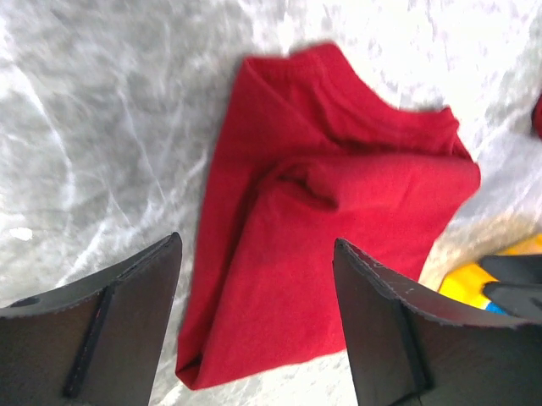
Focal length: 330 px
Let me know the depth of the spot at x=83, y=115.
1. 5.8 inches
2. 2.7 inches
Answer: 1
Which of the spot at x=277, y=282 and the spot at x=144, y=58 is at the greater distance from the camera?
1. the spot at x=277, y=282
2. the spot at x=144, y=58
Answer: 1
Does the spot at x=397, y=14 appear closer to the camera than the spot at x=69, y=194 in this picture?
1. Yes
2. No
Answer: 2
What is the depth value of the spot at x=523, y=196?
1. 20.2 inches
2. 39.8 inches
Answer: 1
Given 6 inches, is the spot at x=409, y=48 nearer the camera than that?
1. Yes
2. No
Answer: 2
From the spot at x=83, y=115, how far is the spot at x=277, y=282?
1. 4.2 inches
2. 3.0 inches
3. 8.2 inches
4. 5.9 inches
Answer: 4
How long would a straight line from the spot at x=69, y=194 to the spot at x=144, y=58 be?
1. 2.9 inches
2. 8.6 inches
3. 5.0 inches
Answer: 1
